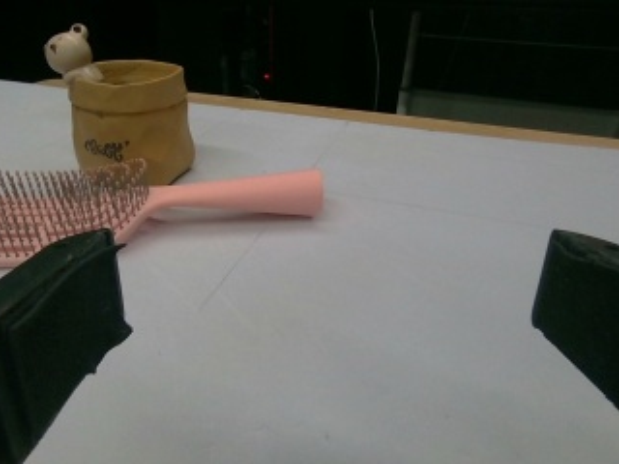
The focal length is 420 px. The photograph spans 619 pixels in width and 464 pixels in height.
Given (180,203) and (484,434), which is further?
(180,203)

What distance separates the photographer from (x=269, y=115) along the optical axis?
44.0 centimetres

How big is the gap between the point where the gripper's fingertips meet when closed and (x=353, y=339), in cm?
8.4

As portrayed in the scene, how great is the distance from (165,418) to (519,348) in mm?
146

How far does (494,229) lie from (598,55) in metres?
1.514

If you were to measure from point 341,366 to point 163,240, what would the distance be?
132mm

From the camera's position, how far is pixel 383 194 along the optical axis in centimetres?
29.7

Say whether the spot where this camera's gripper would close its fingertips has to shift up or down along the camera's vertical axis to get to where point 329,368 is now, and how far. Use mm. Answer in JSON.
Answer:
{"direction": "down", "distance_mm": 49}

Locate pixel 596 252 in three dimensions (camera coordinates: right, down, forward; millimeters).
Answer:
(50, 4, 76)

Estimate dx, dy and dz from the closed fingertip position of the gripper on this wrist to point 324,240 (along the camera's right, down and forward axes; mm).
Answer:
(4, -1, 135)

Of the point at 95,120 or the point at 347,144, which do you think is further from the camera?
the point at 347,144

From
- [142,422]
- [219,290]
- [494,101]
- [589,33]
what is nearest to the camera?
[142,422]

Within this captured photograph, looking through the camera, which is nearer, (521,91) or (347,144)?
(347,144)

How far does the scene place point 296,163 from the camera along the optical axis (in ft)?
1.112

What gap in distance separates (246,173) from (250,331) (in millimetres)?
163

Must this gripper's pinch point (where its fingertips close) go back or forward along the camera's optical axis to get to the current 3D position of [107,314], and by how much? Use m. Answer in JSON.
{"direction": "back", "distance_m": 0.035}

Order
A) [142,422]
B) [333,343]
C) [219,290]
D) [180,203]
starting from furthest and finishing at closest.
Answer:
1. [180,203]
2. [219,290]
3. [333,343]
4. [142,422]

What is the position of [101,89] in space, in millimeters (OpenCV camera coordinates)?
(-129, -88, 255)

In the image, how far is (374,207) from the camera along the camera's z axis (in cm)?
28.1

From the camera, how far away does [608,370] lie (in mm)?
72

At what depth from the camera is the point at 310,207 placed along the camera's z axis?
0.256 m

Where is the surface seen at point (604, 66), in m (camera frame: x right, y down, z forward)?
(0.959, -0.539, 1.402)

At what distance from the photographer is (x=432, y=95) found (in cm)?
164.1

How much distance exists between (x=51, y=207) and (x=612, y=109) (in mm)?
1725

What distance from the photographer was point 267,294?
20.9 cm

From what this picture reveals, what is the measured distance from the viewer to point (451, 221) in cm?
26.8

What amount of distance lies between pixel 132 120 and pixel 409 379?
223 millimetres
